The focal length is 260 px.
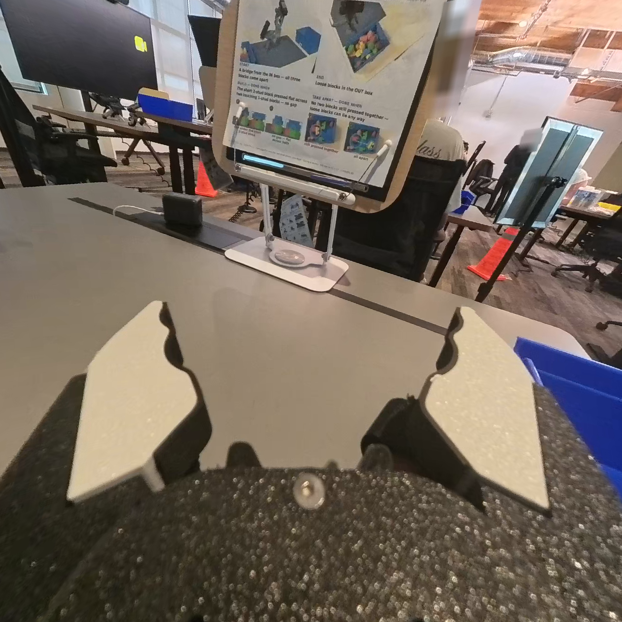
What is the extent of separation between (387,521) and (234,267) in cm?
47.3

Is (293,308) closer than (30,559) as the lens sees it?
No

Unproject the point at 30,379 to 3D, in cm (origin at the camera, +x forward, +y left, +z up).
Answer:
(23.7, 25.5, -6.2)

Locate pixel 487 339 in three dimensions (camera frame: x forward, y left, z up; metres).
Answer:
(0.095, -0.064, -0.010)

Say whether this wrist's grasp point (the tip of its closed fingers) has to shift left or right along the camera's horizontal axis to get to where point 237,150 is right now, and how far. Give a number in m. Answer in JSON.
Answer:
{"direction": "left", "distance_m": 0.125}

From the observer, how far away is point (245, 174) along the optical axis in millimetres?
435

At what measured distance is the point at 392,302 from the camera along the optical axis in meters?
0.477

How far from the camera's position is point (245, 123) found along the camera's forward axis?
423 millimetres

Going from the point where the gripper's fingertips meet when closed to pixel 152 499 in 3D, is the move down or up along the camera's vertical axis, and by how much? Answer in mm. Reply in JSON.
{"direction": "down", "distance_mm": 44}

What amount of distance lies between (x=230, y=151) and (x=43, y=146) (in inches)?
89.80

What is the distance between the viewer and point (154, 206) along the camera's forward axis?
2.191 feet

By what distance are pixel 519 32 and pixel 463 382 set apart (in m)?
7.529

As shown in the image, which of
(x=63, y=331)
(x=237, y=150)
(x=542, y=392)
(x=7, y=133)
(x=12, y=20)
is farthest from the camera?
(x=12, y=20)

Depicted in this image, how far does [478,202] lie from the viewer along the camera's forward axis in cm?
490.7

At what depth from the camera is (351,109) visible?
0.364 m

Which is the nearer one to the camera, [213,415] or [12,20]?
[213,415]

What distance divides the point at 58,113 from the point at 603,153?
8179 millimetres

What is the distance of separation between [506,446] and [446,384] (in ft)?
0.063

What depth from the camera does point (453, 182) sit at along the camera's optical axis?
888 millimetres

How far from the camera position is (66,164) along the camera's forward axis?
6.115 ft

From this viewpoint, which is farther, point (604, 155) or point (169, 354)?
point (604, 155)

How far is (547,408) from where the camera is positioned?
0.070 metres

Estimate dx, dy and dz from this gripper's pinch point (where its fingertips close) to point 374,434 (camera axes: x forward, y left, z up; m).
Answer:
(0.095, -0.058, -0.123)

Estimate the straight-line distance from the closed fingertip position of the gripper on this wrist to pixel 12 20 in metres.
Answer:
4.644

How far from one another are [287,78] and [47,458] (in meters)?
0.494

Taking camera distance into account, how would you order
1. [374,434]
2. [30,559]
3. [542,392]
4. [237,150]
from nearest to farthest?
[30,559] < [542,392] < [374,434] < [237,150]

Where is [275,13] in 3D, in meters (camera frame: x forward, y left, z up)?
(0.362, 0.049, 0.412)
